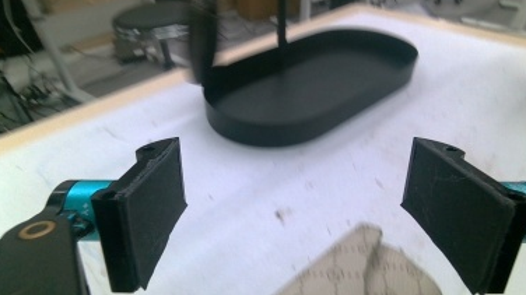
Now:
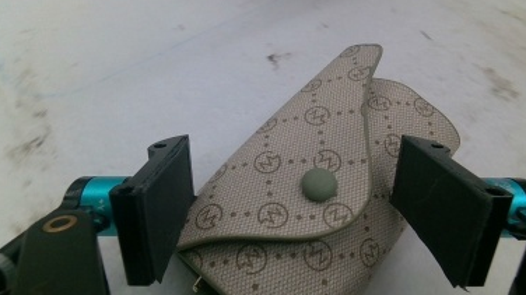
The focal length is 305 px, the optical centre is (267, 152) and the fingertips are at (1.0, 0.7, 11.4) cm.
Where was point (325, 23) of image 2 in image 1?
[310, 181]
